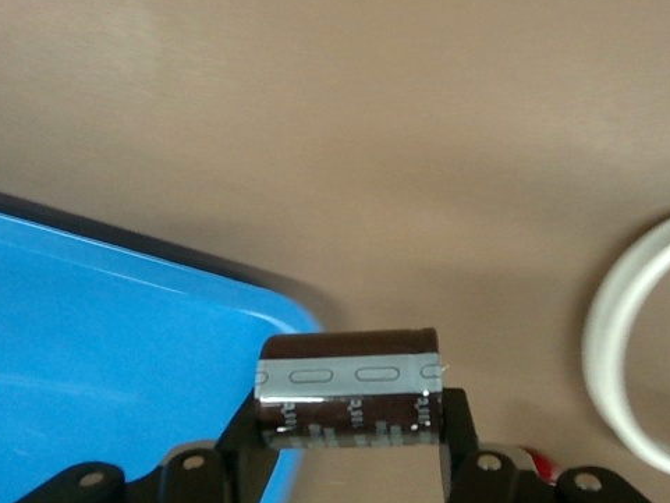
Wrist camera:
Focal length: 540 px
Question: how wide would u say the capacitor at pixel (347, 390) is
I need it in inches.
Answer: 1.1 inches

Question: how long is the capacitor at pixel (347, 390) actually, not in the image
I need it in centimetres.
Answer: 4.7 centimetres

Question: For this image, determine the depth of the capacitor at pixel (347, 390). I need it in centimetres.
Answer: 13.5 centimetres

